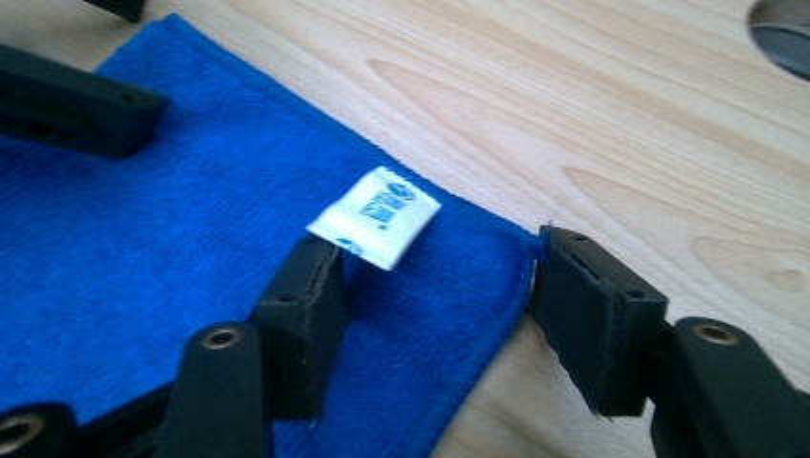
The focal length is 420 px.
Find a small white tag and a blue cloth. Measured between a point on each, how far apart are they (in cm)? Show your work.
Small white tag: at (373, 224), depth ≈ 8.6 cm
Blue cloth: at (148, 239), depth ≈ 9.9 cm
Difference in the image plane ≈ 5.5 cm
Depth difference = 9.9 − 8.6 = 1.3 cm
Total distance = √(difference in the image plane² + depth difference²) = √(5.5² + 1.3²) = 5.7 cm
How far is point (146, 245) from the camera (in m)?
0.098
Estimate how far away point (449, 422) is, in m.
0.084
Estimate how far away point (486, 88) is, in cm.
13.9
